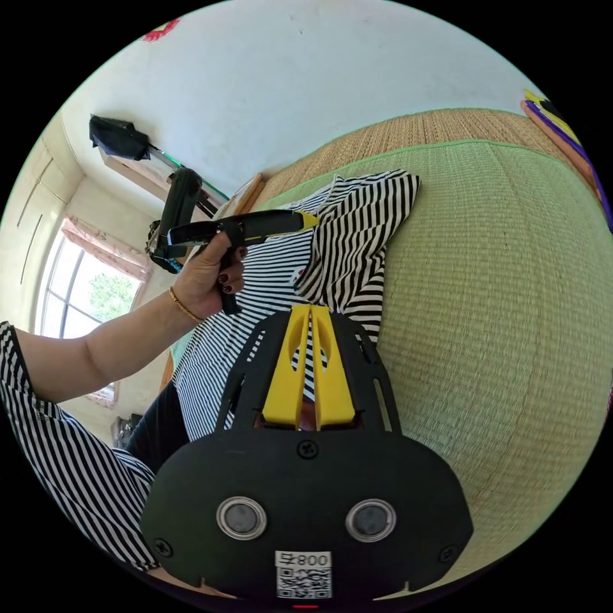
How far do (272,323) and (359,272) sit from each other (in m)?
0.14

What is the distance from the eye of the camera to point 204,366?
1.290 ft

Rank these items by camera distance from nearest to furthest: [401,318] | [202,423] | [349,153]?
1. [401,318]
2. [202,423]
3. [349,153]

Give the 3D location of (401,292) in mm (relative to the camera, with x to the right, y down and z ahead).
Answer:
(94, -18, 167)

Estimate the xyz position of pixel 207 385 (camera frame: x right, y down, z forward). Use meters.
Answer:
(-0.230, 0.171, 0.349)

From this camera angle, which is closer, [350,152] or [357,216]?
[357,216]

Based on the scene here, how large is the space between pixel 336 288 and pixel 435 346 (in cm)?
12.7

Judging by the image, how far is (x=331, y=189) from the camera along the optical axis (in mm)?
314

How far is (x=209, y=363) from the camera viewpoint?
1.255 feet

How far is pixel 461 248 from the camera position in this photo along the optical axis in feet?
0.44

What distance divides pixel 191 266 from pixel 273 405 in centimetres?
18.7

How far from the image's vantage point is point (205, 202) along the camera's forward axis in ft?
3.41

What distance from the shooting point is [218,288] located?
0.20 meters

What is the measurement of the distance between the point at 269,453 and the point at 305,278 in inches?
9.54

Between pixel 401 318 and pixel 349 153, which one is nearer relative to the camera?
pixel 401 318

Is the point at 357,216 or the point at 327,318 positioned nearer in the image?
the point at 327,318

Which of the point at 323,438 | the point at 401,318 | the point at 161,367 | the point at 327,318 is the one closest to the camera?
the point at 323,438

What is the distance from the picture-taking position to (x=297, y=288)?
27.4 centimetres

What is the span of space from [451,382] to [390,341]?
0.217 ft

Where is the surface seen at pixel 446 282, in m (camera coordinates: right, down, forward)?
(0.129, -0.026, 0.138)

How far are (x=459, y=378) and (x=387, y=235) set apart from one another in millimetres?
171

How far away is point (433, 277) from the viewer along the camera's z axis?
0.488 feet

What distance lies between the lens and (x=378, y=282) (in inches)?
7.20
